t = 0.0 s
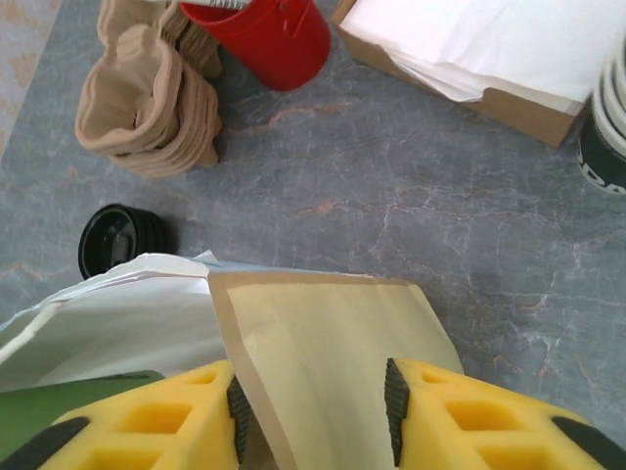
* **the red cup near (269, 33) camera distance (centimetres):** 31.6
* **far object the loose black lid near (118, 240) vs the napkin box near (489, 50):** loose black lid
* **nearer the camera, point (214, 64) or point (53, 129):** point (214, 64)
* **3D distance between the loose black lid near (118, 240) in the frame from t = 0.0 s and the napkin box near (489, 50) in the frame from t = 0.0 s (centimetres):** 39.4
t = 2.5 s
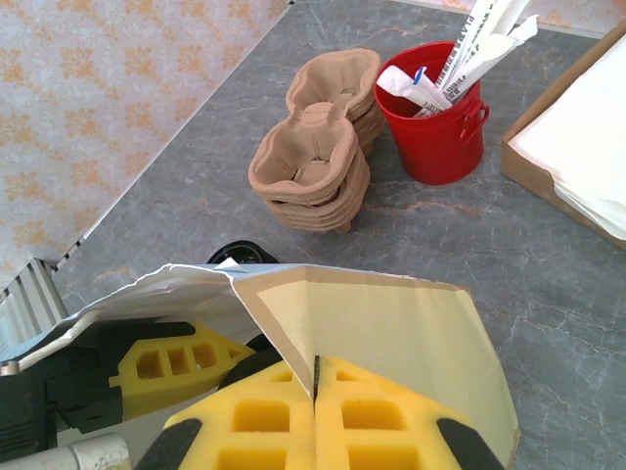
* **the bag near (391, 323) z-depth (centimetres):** 14.2
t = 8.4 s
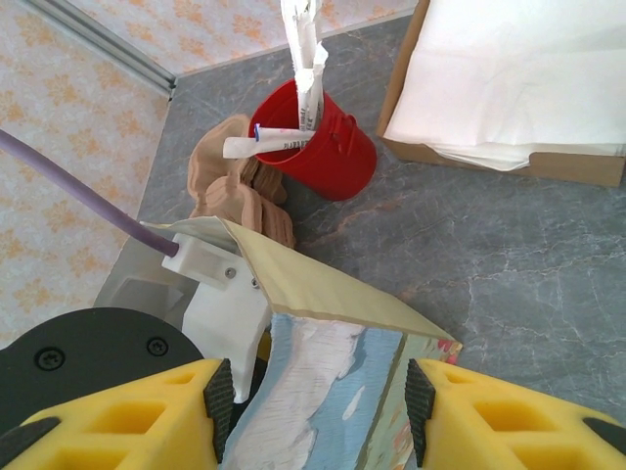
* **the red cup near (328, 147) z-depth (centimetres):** 37.0
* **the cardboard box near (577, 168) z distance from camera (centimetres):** 30.1
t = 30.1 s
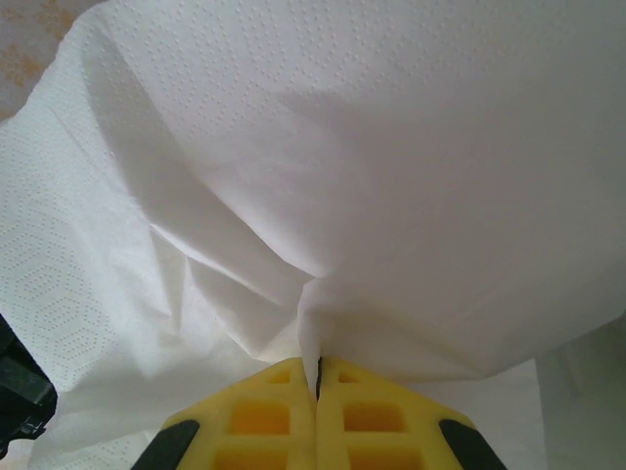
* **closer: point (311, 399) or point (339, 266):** point (311, 399)
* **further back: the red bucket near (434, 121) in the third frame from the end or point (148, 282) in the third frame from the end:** red bucket near (434, 121) in the third frame from the end
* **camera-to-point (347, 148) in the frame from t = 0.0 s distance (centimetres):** 36.4
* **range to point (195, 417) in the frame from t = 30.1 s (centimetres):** 6.5
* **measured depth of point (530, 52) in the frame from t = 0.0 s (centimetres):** 26.2
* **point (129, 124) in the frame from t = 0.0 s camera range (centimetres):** 37.2
